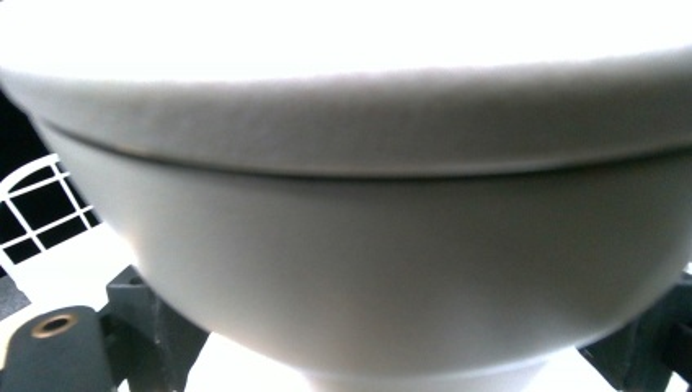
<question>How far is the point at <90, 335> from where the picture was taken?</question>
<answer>71 mm</answer>
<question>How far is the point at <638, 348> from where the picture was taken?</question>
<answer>78 mm</answer>
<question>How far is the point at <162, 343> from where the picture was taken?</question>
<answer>79 mm</answer>
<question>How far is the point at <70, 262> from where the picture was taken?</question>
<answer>199 mm</answer>
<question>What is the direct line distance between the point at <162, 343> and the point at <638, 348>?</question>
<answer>106 mm</answer>
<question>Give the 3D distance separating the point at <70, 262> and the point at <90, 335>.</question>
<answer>165 mm</answer>
